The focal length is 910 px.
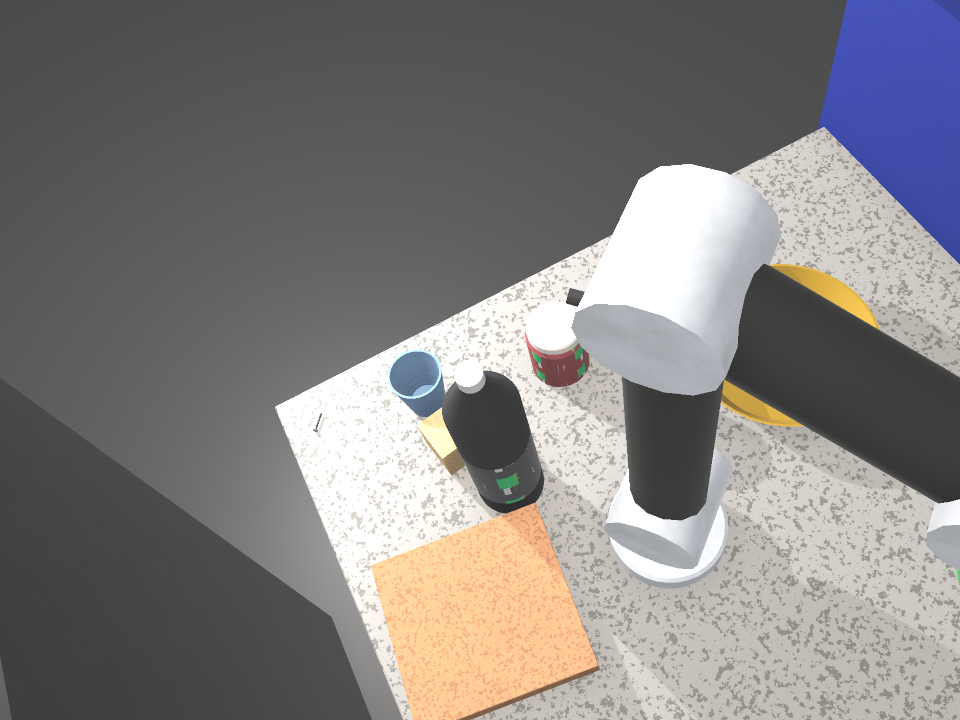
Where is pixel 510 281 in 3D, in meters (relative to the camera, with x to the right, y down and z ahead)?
(0.082, -0.212, 2.444)

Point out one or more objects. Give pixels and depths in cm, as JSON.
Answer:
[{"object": "box", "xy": [482, 618], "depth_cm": 108.1}, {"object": "cup", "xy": [417, 381], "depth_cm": 126.2}]

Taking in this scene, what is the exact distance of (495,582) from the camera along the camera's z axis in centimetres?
109.9

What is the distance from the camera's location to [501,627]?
107.2cm

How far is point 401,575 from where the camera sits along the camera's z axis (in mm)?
1123

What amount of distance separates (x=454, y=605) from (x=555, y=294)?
470 mm

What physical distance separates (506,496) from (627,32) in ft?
6.92

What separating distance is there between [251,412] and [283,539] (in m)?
0.37

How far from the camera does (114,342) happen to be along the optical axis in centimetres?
257.2

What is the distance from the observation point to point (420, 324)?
2427 millimetres

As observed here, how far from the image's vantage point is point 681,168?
61.1 cm

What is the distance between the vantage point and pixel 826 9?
106.79 inches

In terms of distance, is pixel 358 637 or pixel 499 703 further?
pixel 358 637

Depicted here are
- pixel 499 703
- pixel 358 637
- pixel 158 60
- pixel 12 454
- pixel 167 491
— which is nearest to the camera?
pixel 12 454

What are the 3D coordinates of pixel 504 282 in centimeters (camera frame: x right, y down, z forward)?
(6.6, -20.9, 244.5)

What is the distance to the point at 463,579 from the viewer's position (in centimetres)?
110.7

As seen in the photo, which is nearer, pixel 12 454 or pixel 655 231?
pixel 655 231

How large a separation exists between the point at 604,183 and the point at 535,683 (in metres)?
1.76
